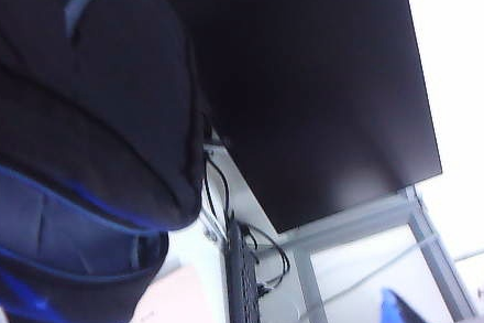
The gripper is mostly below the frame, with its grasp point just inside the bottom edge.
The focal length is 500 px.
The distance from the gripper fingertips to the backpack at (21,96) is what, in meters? 0.178 meters
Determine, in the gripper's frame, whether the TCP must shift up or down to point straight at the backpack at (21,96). down
